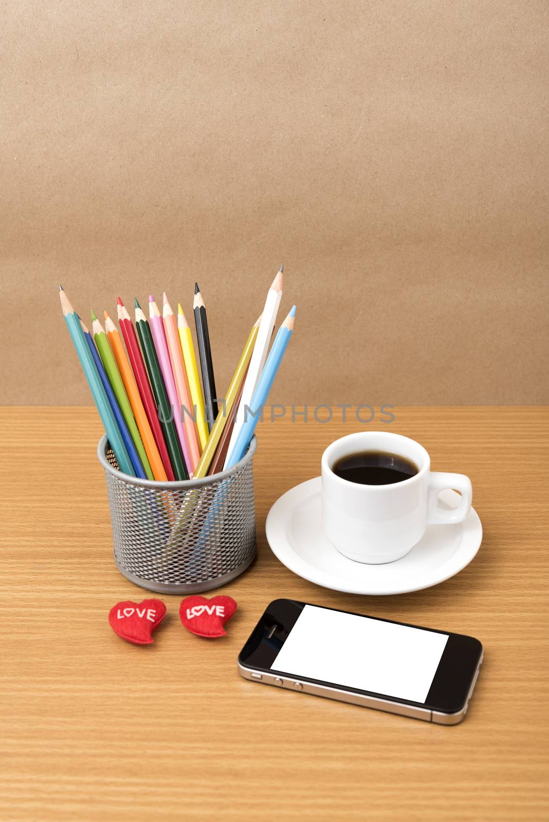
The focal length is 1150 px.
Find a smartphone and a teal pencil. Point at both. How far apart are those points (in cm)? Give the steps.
Smartphone: at (363, 660), depth ≈ 54.1 cm
Teal pencil: at (95, 385), depth ≈ 58.5 cm
Gap in the image plane ≈ 18.7 cm
Depth gap = 58.5 − 54.1 = 4.4 cm
Distance = √(gap in the image plane² + depth gap²) = √(18.7² + 4.4²) = 19.2 cm
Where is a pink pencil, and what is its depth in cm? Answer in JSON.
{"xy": [168, 377], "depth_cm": 60.4}
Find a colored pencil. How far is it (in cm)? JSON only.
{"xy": [259, 353], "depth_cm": 58.9}
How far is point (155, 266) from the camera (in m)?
0.797
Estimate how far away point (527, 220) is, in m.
0.779
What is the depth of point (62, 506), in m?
0.685
